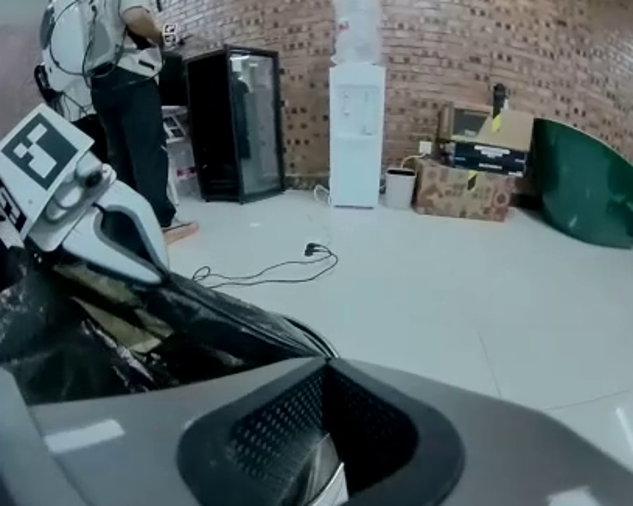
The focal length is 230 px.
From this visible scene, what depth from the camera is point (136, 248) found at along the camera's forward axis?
0.224 m

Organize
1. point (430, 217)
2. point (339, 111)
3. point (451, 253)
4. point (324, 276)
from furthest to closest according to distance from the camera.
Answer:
point (430, 217)
point (339, 111)
point (451, 253)
point (324, 276)

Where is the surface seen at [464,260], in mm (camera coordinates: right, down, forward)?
(646, 38, 916)

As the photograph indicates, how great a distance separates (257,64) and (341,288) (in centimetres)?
152.9

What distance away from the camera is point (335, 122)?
1.226m

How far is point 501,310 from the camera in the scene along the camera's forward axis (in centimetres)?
65.0

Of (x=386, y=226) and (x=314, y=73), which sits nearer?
(x=386, y=226)

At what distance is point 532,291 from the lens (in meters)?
0.703

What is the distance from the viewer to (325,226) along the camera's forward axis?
49.11 inches

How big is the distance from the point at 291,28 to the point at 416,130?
1176mm

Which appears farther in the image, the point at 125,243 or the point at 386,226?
the point at 386,226

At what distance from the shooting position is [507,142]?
105.2 cm

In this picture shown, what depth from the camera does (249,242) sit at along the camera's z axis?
1.128 metres

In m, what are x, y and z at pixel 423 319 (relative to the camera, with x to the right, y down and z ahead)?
(0.324, 0.206, 0.658)

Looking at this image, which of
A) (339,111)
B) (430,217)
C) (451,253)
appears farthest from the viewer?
(430,217)

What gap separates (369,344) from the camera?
59.9 centimetres

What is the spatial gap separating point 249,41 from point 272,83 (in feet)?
1.487

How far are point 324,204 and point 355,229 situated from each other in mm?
434

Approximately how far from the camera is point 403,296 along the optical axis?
0.755 metres

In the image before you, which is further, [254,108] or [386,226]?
[254,108]

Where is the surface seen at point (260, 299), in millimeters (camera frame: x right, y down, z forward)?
(-188, 157, 771)

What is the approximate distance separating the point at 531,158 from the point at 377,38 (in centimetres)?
139.6

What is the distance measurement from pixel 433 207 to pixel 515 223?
0.603 meters
